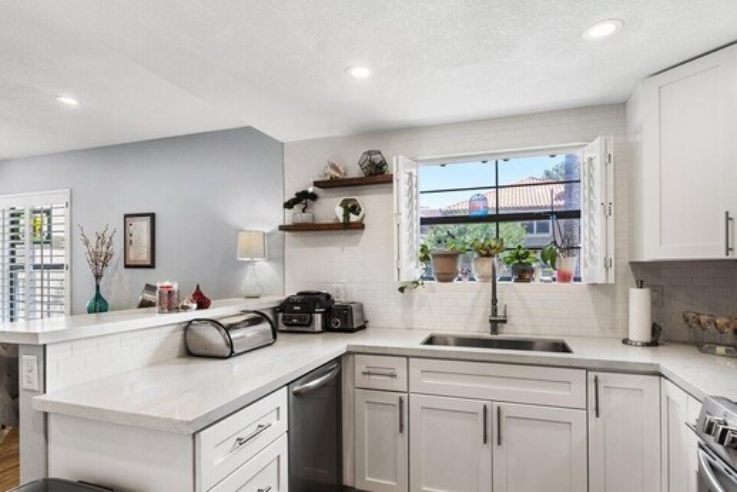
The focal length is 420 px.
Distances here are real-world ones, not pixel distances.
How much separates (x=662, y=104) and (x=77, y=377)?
293 centimetres

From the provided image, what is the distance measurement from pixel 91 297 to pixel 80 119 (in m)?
1.77

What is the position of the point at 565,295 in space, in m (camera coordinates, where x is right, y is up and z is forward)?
(1.24, -0.32, 2.68)

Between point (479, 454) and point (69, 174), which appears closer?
point (479, 454)

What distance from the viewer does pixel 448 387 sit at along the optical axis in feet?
7.20

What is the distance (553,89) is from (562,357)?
146 centimetres

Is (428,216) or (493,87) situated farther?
(428,216)

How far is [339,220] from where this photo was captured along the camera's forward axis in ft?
10.2

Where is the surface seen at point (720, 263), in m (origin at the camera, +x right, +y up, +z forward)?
(1.97, -0.10, 2.39)

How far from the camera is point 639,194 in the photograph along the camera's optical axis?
2.34 metres

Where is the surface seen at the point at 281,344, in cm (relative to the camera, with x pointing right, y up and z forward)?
(-51, -58, 244)

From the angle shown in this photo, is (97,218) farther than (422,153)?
Yes

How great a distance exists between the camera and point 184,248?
384 centimetres

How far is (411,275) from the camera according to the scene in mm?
2844

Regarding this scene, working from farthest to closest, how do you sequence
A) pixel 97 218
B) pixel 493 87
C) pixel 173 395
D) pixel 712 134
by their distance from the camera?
pixel 97 218
pixel 493 87
pixel 712 134
pixel 173 395

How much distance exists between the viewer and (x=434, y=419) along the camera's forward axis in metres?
2.21

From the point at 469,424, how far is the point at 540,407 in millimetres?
363

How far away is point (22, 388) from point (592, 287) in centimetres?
292

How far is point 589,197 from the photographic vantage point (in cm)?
257

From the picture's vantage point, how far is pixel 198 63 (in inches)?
81.0

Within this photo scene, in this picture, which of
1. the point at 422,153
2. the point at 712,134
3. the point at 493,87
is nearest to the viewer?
the point at 712,134

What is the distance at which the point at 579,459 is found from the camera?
199 cm

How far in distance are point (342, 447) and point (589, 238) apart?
191 cm
